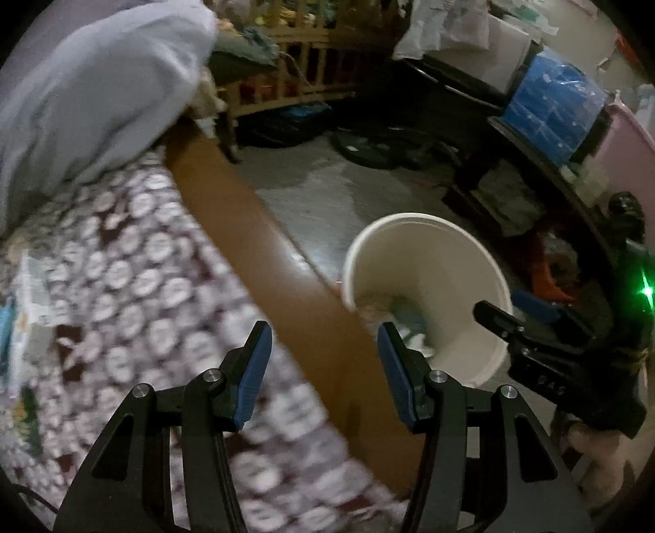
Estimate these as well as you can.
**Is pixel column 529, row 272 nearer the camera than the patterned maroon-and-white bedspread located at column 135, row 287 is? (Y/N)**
N

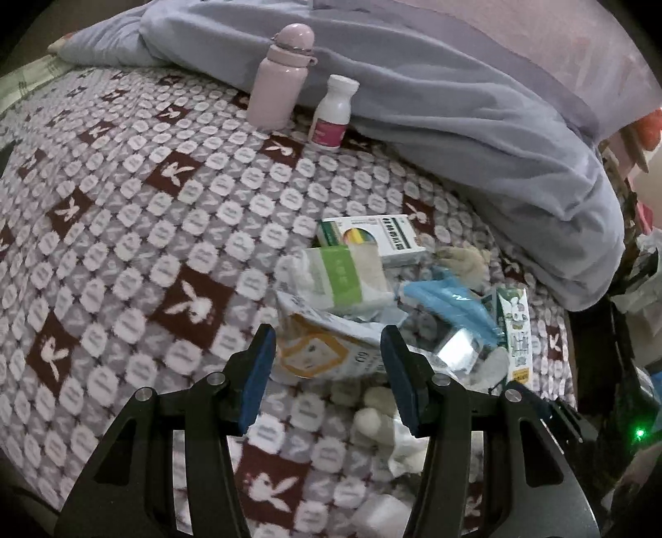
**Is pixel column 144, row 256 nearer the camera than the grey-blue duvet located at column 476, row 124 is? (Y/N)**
Y

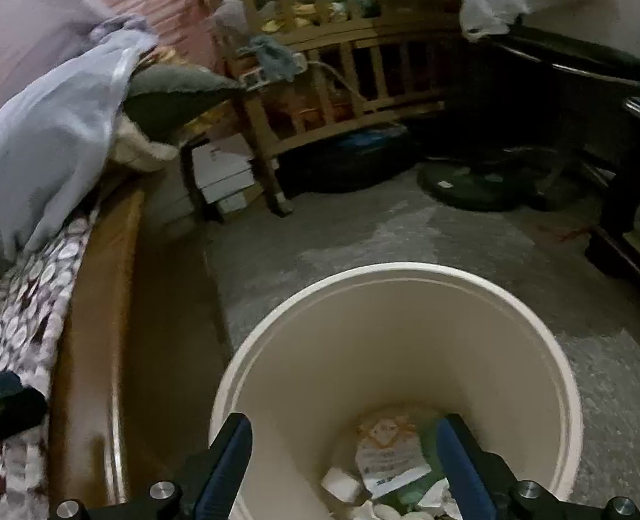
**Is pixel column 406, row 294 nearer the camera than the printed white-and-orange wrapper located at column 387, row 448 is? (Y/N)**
Y

